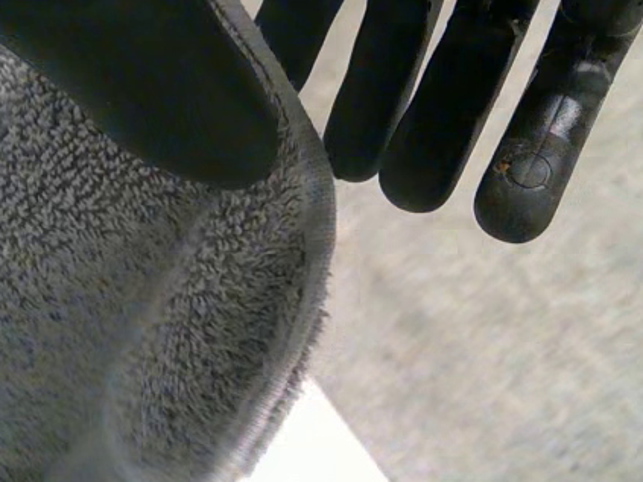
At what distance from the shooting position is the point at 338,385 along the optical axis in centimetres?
79.0

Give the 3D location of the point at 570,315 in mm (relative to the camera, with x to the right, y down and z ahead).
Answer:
(286, 85, 684)

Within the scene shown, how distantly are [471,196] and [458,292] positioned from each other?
4.60 inches

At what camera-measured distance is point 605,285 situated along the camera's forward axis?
66.8 centimetres

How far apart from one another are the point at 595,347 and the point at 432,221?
0.234 meters

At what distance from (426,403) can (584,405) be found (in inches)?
7.28

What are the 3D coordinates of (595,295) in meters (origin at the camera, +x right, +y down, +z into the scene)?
(0.310, 0.062, 0.673)

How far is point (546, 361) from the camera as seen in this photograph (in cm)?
70.0

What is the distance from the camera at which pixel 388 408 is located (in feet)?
2.536

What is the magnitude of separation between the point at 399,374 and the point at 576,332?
21.9 cm

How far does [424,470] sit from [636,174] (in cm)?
44.1

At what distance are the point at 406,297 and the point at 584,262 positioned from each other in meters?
0.210

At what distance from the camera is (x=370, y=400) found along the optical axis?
2.557 ft

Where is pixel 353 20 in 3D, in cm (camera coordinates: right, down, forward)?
(3.9, -26.7, 71.6)

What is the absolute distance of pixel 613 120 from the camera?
64.2 centimetres

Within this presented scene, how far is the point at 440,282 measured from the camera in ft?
2.388

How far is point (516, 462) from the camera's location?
2.392 ft

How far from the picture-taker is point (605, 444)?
692mm
